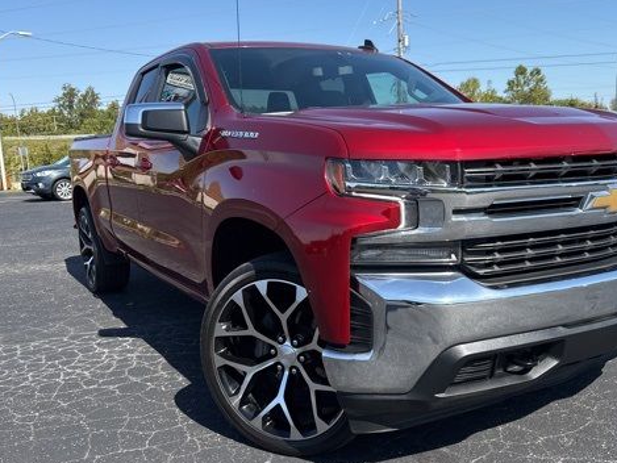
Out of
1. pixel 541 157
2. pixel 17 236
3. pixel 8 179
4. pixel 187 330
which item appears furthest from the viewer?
pixel 8 179

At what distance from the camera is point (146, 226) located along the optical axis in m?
4.31

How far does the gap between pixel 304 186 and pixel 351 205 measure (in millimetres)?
261

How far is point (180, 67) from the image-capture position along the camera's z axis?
4.16m

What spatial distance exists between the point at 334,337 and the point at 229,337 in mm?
751

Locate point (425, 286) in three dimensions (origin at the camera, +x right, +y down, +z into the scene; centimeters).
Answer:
(40, 19, 225)

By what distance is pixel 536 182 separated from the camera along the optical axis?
7.81 ft

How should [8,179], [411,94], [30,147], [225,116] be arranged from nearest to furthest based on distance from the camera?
1. [225,116]
2. [411,94]
3. [8,179]
4. [30,147]

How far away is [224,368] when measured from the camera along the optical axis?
118 inches

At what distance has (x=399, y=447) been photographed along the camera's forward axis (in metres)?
2.92

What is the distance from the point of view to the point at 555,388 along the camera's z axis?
11.3 ft

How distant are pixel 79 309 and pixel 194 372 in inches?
82.5

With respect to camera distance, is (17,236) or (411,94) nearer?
(411,94)

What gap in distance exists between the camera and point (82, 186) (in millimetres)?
6048

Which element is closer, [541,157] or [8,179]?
[541,157]

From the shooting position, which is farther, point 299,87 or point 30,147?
point 30,147

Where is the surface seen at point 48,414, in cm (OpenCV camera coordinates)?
(-133, 94, 347)

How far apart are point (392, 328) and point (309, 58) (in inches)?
89.6

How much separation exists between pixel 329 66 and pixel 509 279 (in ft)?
6.96

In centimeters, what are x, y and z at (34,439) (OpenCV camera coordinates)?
(-128, 98, 318)

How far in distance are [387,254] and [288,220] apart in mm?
450

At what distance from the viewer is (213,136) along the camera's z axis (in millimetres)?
3296

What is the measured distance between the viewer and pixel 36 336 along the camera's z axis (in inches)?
193
